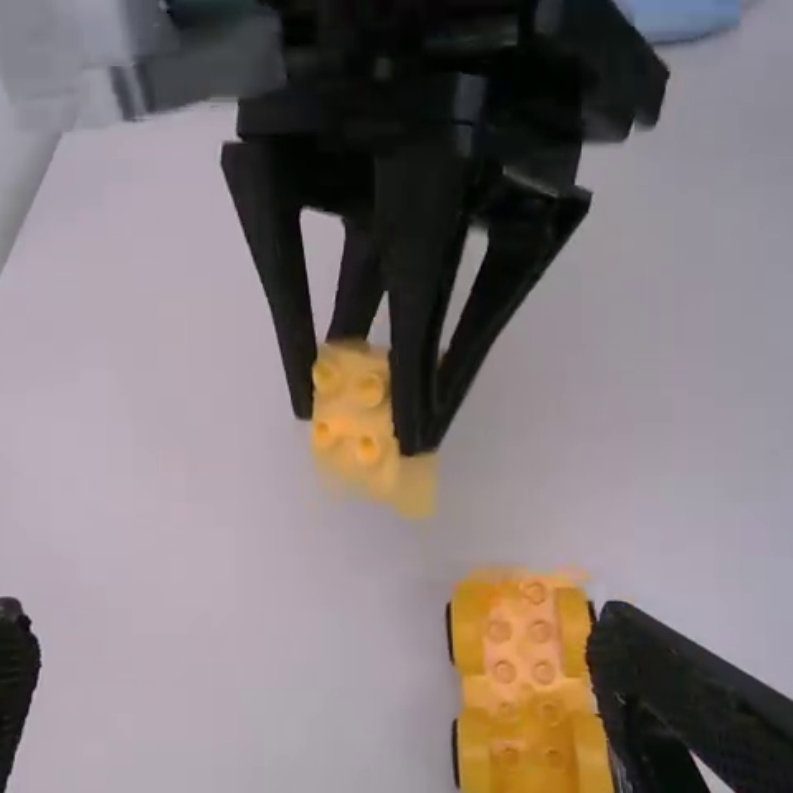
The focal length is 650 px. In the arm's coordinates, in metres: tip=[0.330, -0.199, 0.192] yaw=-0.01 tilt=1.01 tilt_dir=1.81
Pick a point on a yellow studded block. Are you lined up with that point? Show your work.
Yellow studded block: pixel (354, 445)
Where the gripper would land if lowered straight down: (492, 711)
Error right in the picture: about -0.009 m
Error up in the picture: about 0.058 m
Picture right, in the arm's axes = (cos(yaw), sin(yaw)) = (cos(-0.01), sin(-0.01)) = (1.000, -0.010)
Picture up, in the arm's axes = (-sin(yaw), cos(yaw)) = (0.010, 1.000)
Move = error right * picture right + error up * picture up = -0.009 * (1.000, -0.010) + 0.058 * (0.010, 1.000) = (-0.008, 0.058) m
Target = tip + move = (0.330, -0.199) + (-0.008, 0.058) = (0.322, -0.141) m
Length of the move = sqrt((-0.008)^2 + 0.058^2) = 0.059 m
Lined up (within 0.02 m)? 0.059 >= 0.02, so no
